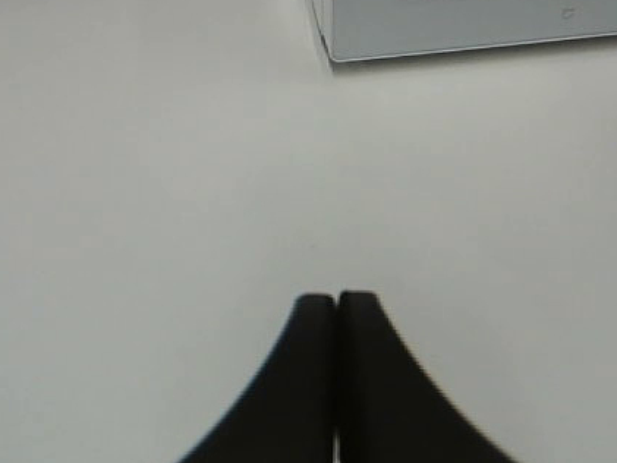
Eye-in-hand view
[request] Where along the depth axis is the surface at (494, 178), counting from the camera?
A. 31.3 centimetres B. 46.2 centimetres
[reply] B. 46.2 centimetres
[request] Where along the depth axis is the surface at (299, 204), counting from the camera?
A. 45.3 centimetres B. 64.0 centimetres C. 22.8 centimetres D. 32.1 centimetres
[reply] A. 45.3 centimetres
[request] Where along the depth axis is the surface at (403, 12), counting from the camera?
A. 102.7 centimetres B. 471.9 centimetres C. 47.9 centimetres D. 220.1 centimetres
[reply] C. 47.9 centimetres
[request] Where along the depth axis is the surface at (106, 117), counting from the camera?
A. 86.7 centimetres B. 50.0 centimetres C. 28.9 centimetres
[reply] B. 50.0 centimetres
[request] Where along the depth axis is the surface at (484, 214), counting from the camera?
A. 44.5 centimetres B. 24.2 centimetres
[reply] A. 44.5 centimetres
